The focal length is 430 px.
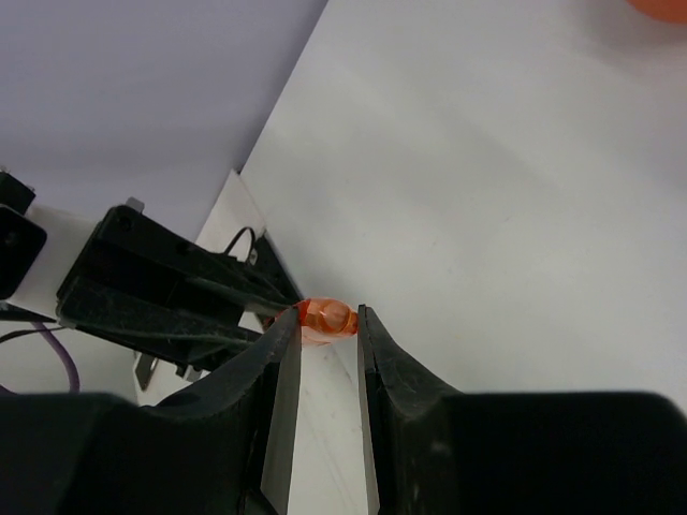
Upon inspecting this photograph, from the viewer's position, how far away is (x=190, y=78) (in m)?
0.659

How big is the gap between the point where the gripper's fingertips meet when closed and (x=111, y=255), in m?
0.148

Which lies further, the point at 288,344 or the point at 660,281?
the point at 660,281

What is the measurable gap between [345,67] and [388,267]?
1.004ft

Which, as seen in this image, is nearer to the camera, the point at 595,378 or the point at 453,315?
the point at 595,378

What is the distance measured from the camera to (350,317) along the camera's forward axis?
6.00 inches

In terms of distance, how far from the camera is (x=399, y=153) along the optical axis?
499 millimetres

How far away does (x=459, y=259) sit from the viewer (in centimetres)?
42.2

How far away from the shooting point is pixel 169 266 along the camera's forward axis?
23.1cm

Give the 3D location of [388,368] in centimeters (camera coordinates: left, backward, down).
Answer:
(-0.9, -8.9, 2.3)

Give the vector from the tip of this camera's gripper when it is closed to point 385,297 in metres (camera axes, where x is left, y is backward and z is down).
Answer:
(-0.051, -0.336, 0.023)

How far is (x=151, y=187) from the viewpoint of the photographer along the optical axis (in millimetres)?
752

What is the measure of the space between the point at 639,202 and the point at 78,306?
1.231ft

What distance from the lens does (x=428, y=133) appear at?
47.2 cm

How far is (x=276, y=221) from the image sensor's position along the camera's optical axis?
0.672 m

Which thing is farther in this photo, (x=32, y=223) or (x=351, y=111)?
(x=351, y=111)

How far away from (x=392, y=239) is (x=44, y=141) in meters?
0.544

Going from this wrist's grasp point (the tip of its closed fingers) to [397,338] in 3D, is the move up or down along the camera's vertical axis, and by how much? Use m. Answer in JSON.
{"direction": "down", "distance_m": 0.066}

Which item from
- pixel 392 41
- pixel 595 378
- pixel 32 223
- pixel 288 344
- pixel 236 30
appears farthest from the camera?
pixel 236 30

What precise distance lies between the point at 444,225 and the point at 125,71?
51.8cm

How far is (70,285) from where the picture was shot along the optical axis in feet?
0.710

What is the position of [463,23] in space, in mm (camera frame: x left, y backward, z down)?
(-128, -457, -258)

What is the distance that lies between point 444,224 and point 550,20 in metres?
0.209

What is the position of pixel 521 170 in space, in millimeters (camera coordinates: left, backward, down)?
(-161, -387, -83)

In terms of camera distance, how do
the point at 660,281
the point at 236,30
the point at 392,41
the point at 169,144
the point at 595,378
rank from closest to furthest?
the point at 660,281 → the point at 595,378 → the point at 392,41 → the point at 236,30 → the point at 169,144

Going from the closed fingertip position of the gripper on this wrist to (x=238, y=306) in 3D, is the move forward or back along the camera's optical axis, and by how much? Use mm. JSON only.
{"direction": "forward", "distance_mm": 91}

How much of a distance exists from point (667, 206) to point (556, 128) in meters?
0.112
